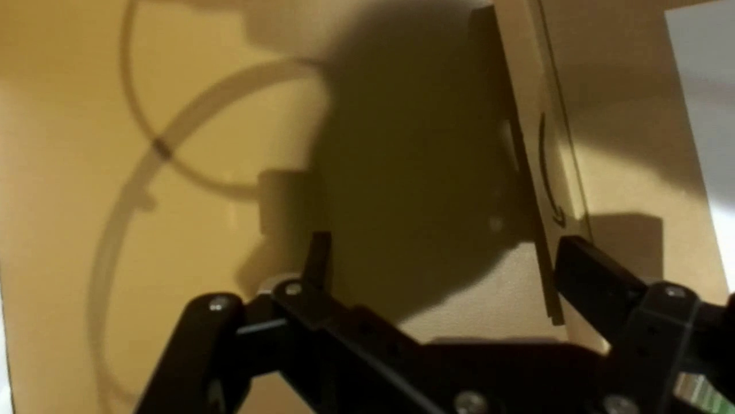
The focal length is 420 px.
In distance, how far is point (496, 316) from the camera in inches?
8.30

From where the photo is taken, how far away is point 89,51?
226mm

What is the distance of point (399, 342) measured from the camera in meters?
0.088

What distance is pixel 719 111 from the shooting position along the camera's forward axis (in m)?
0.163

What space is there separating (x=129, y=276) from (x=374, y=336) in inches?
7.69

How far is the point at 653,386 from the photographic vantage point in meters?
0.073

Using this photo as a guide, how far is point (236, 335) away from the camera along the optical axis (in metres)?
0.103

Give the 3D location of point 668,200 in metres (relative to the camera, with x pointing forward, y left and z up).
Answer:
(0.166, -0.118, 0.003)

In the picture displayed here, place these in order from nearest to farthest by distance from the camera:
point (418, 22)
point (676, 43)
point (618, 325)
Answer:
point (618, 325) < point (676, 43) < point (418, 22)

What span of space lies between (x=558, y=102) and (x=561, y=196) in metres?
0.039

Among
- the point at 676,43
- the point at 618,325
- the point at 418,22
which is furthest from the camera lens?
the point at 418,22

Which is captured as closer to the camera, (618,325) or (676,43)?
(618,325)

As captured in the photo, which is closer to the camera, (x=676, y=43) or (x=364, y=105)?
(x=676, y=43)

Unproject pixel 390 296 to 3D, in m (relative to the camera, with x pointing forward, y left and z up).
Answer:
(0.214, -0.010, -0.045)

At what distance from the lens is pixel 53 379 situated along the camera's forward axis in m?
0.243

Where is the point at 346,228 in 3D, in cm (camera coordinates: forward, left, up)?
(21.5, 1.2, -1.0)

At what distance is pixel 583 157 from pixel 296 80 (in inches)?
5.48

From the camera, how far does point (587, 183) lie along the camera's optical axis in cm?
16.9

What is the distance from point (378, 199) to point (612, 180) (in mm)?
103

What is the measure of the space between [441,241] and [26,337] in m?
0.242

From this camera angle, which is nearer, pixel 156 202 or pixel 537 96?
pixel 537 96

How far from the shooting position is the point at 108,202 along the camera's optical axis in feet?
0.752

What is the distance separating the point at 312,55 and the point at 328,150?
0.049 meters
